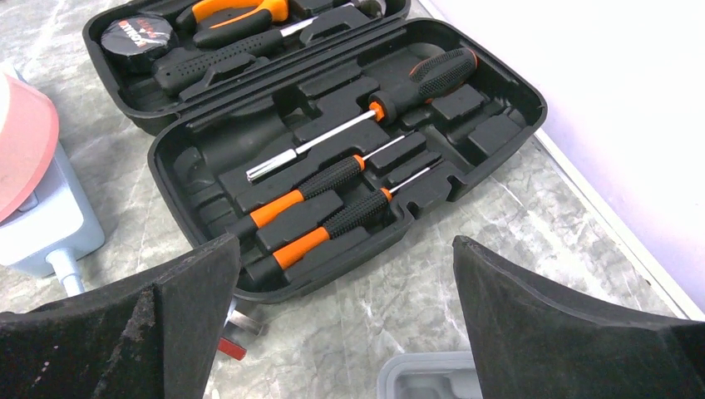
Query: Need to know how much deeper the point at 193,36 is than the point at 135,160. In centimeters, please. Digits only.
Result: 5.0
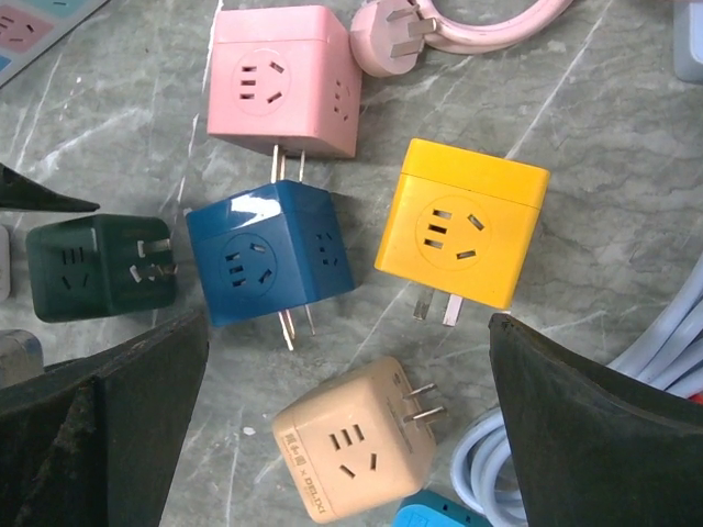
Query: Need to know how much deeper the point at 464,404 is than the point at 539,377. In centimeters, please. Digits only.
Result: 15.3
